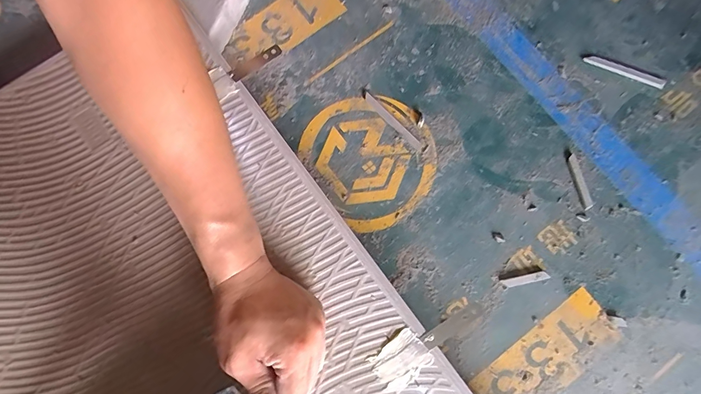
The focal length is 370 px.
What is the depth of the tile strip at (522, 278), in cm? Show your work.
Endpoints: (501, 284), (548, 274)
Real size ≈ 5.3 cm
Size in the image = √((548 − 501)² + (284 − 274)²) = 48 px
Distance from the camera = focal length × real size ÷ size in the image = 370 × 5.3 ÷ 48 = 40.9 cm
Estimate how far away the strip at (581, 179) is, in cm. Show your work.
Endpoints: (570, 155), (589, 209)
Real size ≈ 6.6 cm
Size in the image = √((589 − 570)² + (209 − 155)²) = 57 px
Distance from the camera = focal length × real size ÷ size in the image = 370 × 6.6 ÷ 57 = 42.8 cm
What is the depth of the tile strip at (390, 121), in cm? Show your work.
Endpoints: (362, 93), (424, 151)
Real size ≈ 10.2 cm
Size in the image = √((424 − 362)² + (151 − 93)²) = 85 px
Distance from the camera = focal length × real size ÷ size in the image = 370 × 10.2 ÷ 85 = 44.4 cm
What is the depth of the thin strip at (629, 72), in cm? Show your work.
Endpoints: (584, 56), (665, 85)
Real size ≈ 10.5 cm
Size in the image = √((665 − 584)² + (85 − 56)²) = 86 px
Distance from the camera = focal length × real size ÷ size in the image = 370 × 10.5 ÷ 86 = 45.2 cm
